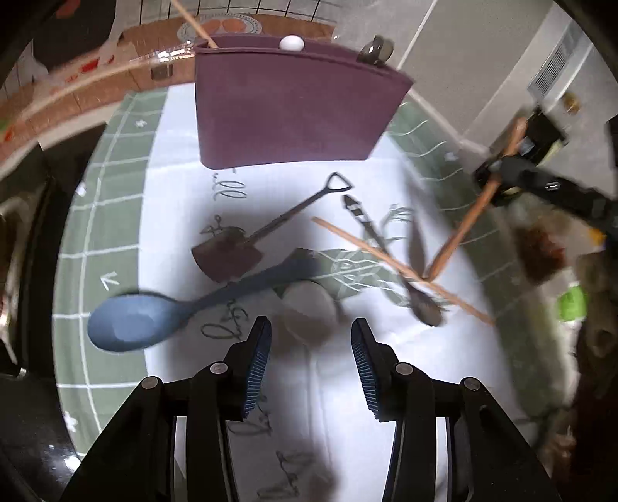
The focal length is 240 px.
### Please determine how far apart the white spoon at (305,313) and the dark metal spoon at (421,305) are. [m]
0.097 meters

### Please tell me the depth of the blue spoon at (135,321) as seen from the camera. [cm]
11.4 centimeters

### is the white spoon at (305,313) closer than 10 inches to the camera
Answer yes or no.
yes

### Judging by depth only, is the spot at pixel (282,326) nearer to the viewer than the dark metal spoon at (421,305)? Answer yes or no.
yes

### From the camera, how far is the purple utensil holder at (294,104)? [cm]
15.1 centimeters

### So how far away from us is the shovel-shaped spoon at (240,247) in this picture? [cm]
16.0 centimeters

